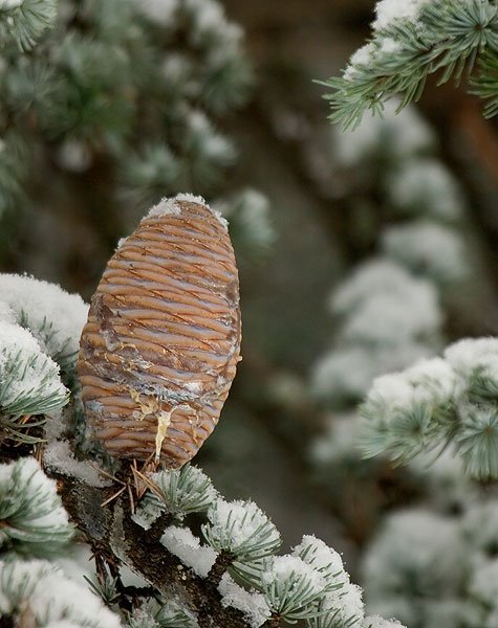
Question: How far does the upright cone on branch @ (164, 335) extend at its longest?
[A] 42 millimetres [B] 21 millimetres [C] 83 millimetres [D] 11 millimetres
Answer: [C]

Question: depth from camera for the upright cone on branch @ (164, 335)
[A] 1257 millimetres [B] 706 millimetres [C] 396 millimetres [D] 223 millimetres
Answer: [C]

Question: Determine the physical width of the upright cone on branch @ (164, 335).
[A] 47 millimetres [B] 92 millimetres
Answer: [A]

